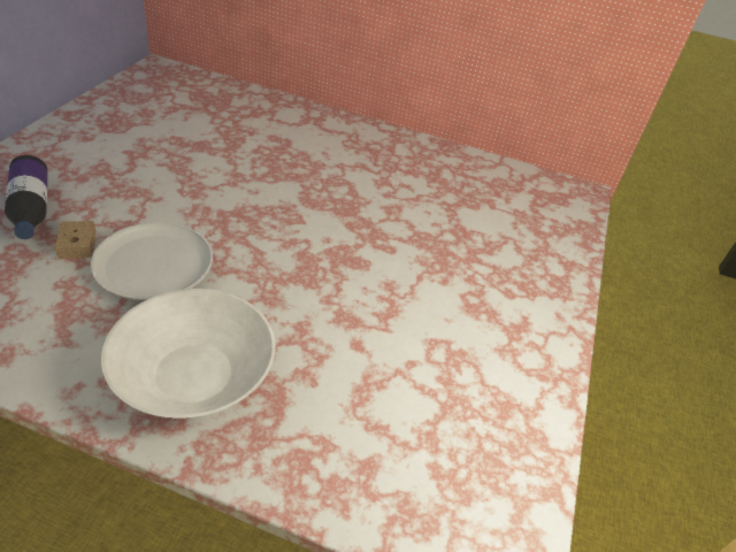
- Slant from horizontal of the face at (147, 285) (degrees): 0 deg
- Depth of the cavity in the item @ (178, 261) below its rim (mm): 16 mm
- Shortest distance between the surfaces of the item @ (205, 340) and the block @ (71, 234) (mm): 212 mm
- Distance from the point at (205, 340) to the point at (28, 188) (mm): 463 mm
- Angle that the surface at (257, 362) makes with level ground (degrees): 44 deg
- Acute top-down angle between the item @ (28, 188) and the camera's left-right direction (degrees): 71 deg
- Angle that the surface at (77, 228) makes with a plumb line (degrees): 89 deg
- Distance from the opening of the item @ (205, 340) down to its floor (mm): 59 mm
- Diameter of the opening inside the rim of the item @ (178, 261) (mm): 197 mm
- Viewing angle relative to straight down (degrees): 48 deg
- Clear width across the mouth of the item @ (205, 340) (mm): 235 mm
